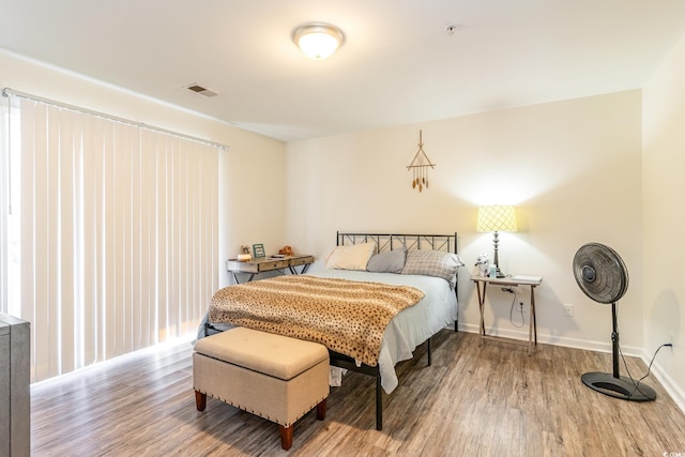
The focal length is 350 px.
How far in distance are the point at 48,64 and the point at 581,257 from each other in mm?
4433

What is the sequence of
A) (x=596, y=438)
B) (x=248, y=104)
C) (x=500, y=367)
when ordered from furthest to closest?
(x=248, y=104) > (x=500, y=367) > (x=596, y=438)

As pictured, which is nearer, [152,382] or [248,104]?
[152,382]

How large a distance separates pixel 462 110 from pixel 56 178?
3.86m

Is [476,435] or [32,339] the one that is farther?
[32,339]

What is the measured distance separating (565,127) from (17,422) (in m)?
4.42

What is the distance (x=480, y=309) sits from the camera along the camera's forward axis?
3.79 m

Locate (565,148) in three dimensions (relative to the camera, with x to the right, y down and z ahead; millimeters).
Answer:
(2242, -807, 3482)

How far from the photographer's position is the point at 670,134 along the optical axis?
255cm

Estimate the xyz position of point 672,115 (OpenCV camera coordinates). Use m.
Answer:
(2.40, -0.82, 2.52)

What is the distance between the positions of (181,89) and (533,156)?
355 cm

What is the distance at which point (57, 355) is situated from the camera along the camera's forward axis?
276cm

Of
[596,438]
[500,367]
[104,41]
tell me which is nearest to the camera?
[596,438]

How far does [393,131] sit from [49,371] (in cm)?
415

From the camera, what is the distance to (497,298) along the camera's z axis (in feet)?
12.5

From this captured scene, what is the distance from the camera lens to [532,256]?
3635mm

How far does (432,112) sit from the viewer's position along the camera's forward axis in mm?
3891

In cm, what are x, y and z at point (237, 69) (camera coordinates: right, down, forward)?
(-85, -129, 279)

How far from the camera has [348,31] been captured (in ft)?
7.37

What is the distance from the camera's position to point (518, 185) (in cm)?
371

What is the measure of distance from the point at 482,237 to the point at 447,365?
154 centimetres

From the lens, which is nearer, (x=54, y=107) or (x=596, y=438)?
(x=596, y=438)

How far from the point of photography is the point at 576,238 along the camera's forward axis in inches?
135
